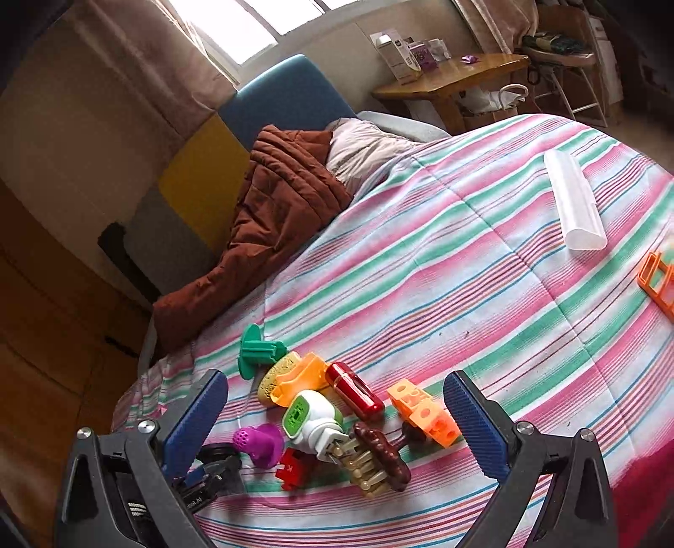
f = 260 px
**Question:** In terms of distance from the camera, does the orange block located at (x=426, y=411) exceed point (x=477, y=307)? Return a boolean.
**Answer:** False

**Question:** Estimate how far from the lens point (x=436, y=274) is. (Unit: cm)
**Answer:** 26.2cm

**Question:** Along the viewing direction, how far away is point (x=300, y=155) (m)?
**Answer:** 0.472m

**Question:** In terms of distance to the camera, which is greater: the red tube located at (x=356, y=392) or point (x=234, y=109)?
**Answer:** Point (x=234, y=109)

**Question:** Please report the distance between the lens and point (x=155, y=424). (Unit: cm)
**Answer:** 6.3cm

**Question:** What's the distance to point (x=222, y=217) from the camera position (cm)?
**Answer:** 88.7cm

